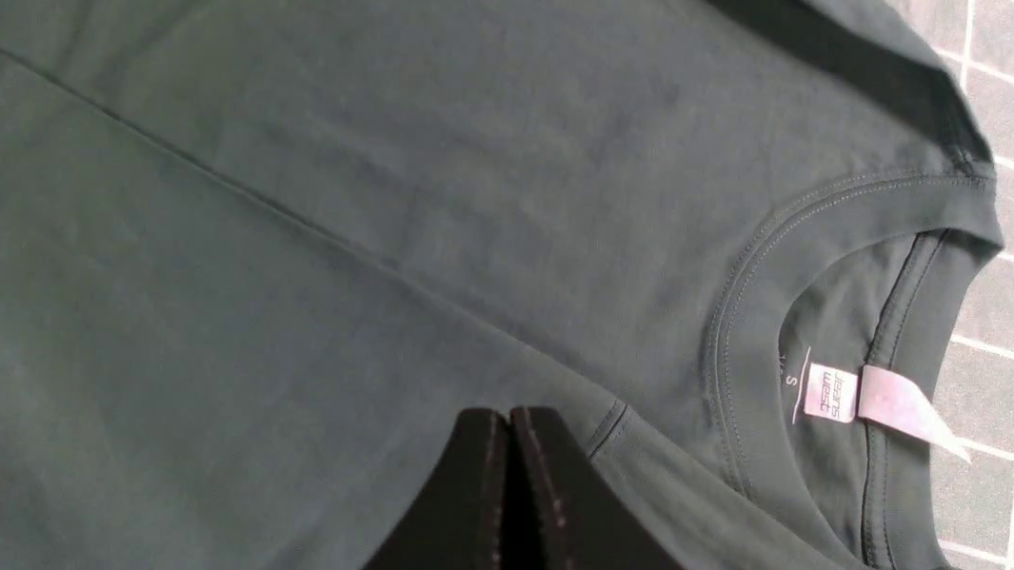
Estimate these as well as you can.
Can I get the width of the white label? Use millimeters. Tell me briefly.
21 millimetres wide.

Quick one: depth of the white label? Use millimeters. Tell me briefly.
339 millimetres, roughly.

